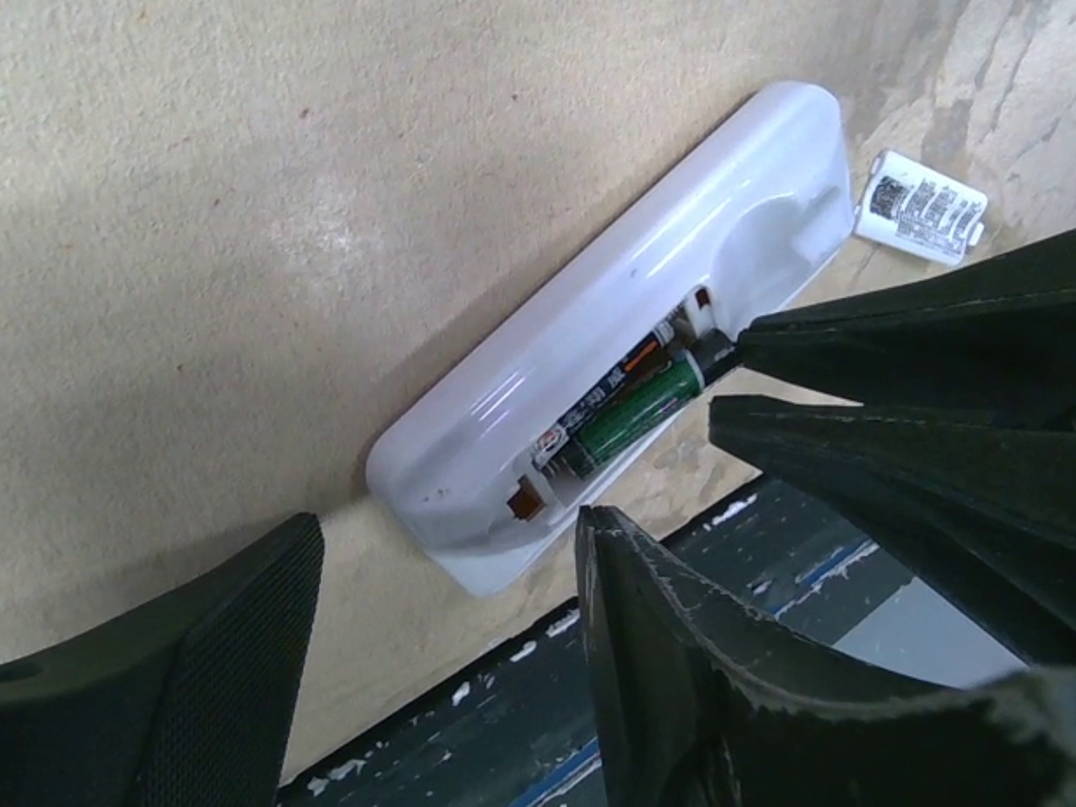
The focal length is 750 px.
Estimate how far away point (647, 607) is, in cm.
9.5
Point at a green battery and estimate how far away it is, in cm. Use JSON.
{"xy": [653, 401], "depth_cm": 15.7}
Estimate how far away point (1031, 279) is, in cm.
11.1
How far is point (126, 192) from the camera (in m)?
0.11
